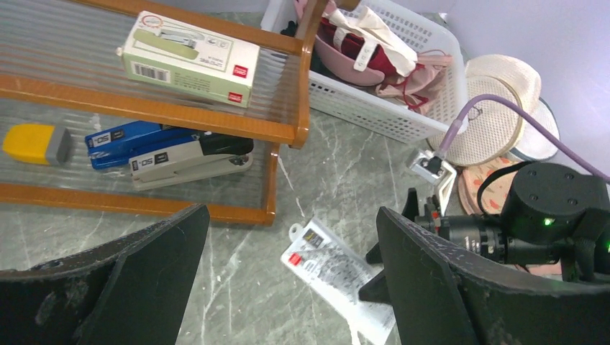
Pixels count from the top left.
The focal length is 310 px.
Query: Which has the larger distance to the camera, the wooden shelf located at 288,129 or point 356,42?
Result: That would be point 356,42.
Query: camera distance: point 127,329 less than point 272,301? (yes/no)
Result: yes
Query: Guess how far point 106,185 is from the lens.
Result: About 14.8 in.
Query: Work out how far point 198,118 is from the camera's viewpoint.
Result: About 11.0 in.
Query: From the camera, how far is point 208,185?
Result: I'd estimate 16.6 in.
Query: I need to know: is point 49,168 over 31 in from the camera? (yes/no)
Result: no
Query: What's the straight distance from point 208,185 over to the wooden shelf located at 288,129?
Result: approx 6.8 in
Query: how far between point 127,329 and point 49,168
Result: Straight line: 15.0 in.
